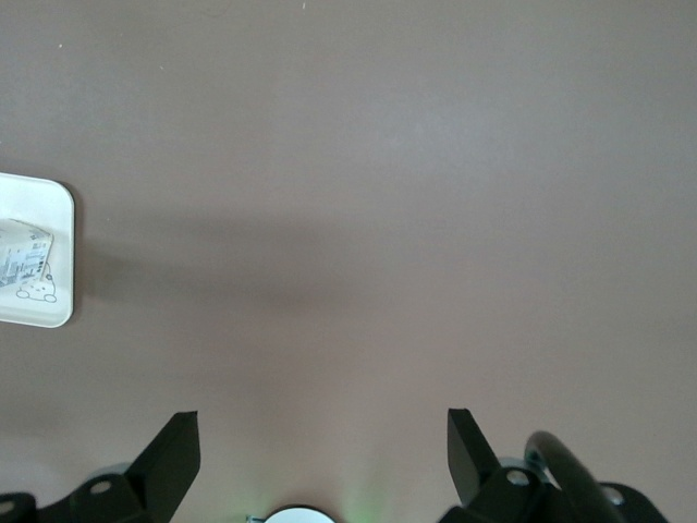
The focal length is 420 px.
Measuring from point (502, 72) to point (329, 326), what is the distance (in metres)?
0.424

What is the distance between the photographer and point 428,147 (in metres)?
0.573

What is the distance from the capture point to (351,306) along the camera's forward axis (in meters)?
0.625

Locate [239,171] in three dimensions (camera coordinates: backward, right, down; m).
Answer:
(-0.586, -0.156, -0.127)

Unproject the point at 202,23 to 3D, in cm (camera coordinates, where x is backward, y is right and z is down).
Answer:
(-54.6, -19.5, -31.4)

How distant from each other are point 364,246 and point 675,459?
60.4 cm

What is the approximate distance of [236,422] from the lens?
0.671 meters

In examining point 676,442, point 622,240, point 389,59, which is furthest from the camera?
point 676,442

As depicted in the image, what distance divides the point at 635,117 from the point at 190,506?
905 millimetres

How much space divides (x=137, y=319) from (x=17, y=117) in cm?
32.4

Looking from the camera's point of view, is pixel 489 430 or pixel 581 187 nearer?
pixel 581 187

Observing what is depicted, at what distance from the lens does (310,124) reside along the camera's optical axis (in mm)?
570

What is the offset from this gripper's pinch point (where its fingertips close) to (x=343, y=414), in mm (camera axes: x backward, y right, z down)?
(-500, -1, 179)

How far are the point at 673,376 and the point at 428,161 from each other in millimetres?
499

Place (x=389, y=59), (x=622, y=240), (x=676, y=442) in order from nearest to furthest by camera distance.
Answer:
(x=389, y=59) < (x=622, y=240) < (x=676, y=442)

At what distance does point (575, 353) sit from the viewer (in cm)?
63.2

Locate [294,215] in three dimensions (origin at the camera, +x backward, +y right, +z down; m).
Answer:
(-0.598, -0.080, -0.068)

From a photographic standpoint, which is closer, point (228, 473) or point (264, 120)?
point (264, 120)

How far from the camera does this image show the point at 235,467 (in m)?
0.690

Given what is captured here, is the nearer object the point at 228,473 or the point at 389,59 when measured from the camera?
the point at 389,59

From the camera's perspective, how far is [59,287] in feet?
2.032

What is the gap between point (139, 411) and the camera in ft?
2.203

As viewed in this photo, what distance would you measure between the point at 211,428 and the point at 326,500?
8.88 inches

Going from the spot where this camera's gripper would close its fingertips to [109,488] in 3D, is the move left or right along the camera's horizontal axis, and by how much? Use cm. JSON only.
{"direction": "left", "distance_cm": 4.8}

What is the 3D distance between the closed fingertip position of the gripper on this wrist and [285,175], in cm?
46.6

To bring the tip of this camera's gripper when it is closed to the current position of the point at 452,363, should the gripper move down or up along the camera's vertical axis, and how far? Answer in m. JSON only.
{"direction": "down", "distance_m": 0.093}

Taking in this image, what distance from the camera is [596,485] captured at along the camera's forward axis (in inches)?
3.88
